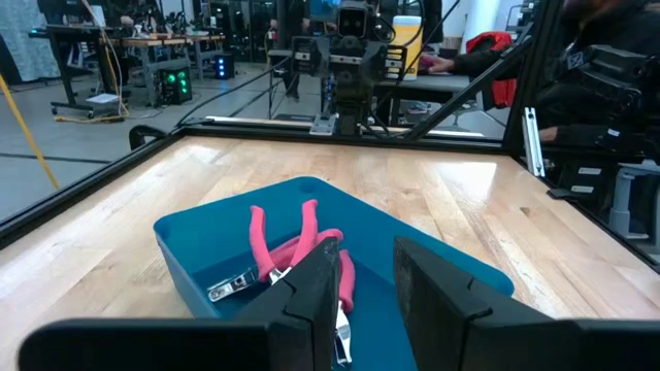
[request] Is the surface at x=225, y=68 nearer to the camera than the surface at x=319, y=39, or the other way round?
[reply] surface at x=319, y=39
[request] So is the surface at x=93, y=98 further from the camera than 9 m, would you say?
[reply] nope
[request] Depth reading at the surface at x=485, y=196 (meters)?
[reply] 0.535
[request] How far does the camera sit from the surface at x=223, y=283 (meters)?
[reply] 0.312
